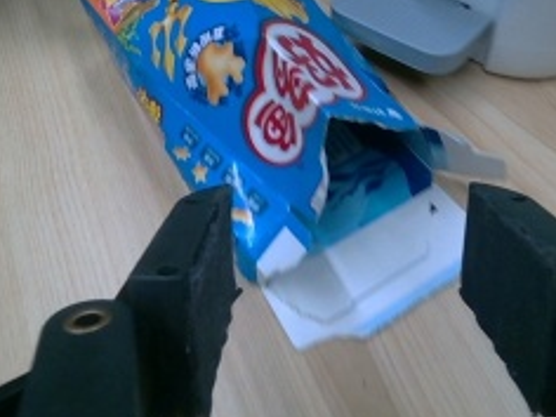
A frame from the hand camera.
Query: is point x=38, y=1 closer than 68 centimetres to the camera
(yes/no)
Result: yes
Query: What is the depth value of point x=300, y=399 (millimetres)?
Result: 174 millimetres
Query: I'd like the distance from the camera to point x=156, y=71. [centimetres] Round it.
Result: 20 centimetres
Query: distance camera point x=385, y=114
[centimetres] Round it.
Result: 17 centimetres
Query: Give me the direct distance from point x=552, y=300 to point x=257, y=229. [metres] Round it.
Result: 0.12 metres
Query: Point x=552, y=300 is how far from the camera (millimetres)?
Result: 71 millimetres
